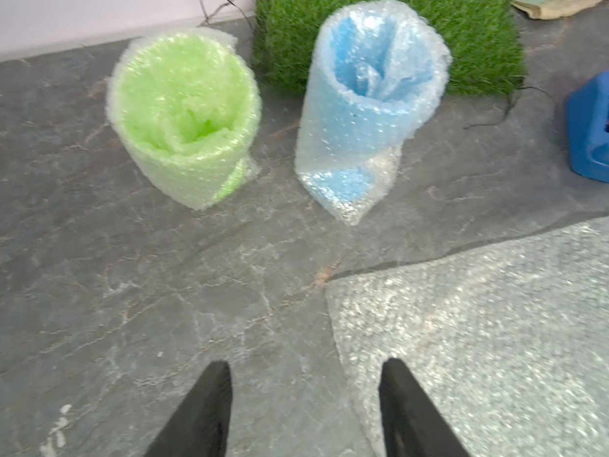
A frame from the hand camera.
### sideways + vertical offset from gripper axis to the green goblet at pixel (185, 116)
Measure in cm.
left 8.5 cm; up 2.4 cm

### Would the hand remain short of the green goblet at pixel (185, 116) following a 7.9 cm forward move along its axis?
yes

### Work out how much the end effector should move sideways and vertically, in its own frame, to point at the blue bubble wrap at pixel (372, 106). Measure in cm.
right 4.7 cm; up 3.9 cm

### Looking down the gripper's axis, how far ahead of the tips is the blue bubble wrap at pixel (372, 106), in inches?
approx. 5.9 in

